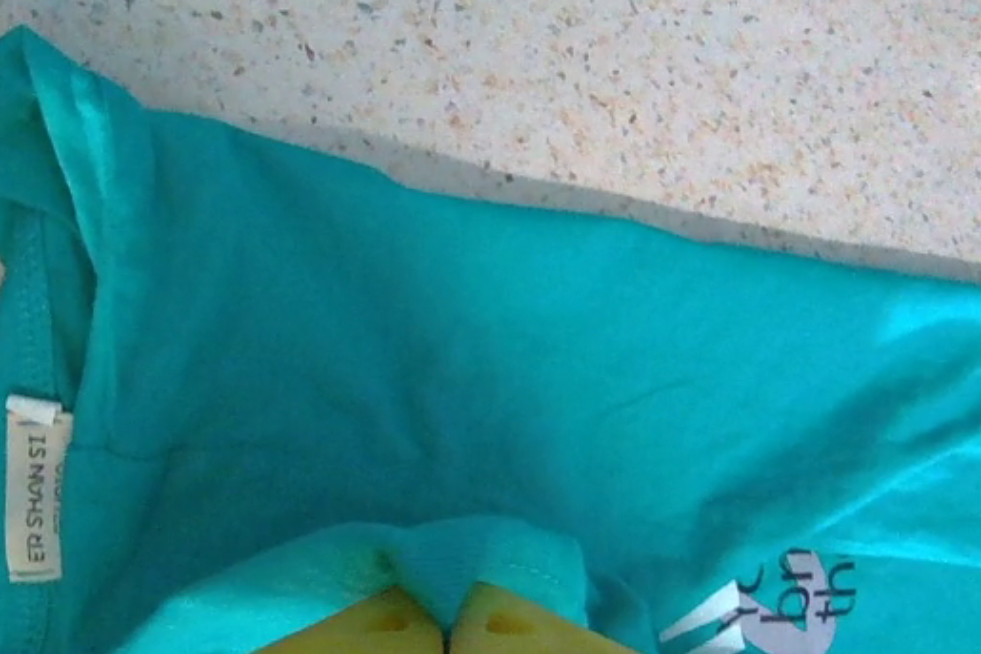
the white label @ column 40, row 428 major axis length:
4.2 centimetres
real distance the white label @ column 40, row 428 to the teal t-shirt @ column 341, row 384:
7.1 centimetres
